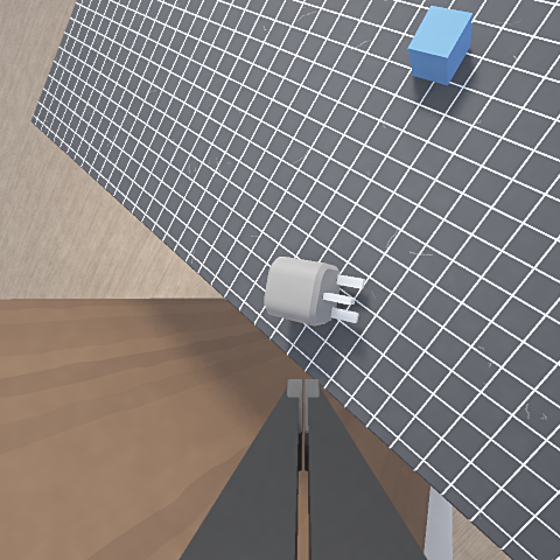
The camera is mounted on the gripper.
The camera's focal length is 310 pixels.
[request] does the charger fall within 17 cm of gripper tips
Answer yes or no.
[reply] Yes
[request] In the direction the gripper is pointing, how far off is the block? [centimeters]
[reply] Approximately 11.2 cm
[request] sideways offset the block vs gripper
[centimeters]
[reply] Right: 7.7 cm
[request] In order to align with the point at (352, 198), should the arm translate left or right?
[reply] Right
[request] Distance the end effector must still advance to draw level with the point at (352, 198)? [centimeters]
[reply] Approximately 12.4 cm
